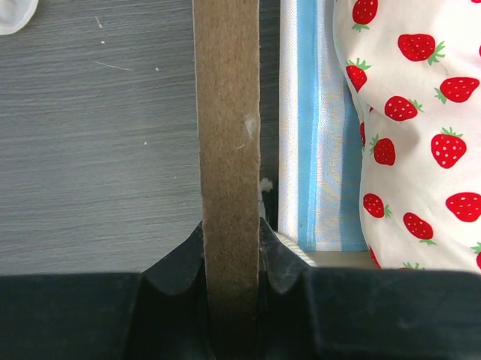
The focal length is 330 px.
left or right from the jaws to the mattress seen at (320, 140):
right
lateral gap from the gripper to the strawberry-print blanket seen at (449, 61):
4.2 inches to the right
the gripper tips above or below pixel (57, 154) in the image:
below
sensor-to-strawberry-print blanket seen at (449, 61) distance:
6.2 inches
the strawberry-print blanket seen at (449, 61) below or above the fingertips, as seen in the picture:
above
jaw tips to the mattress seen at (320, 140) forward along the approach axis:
3.4 inches
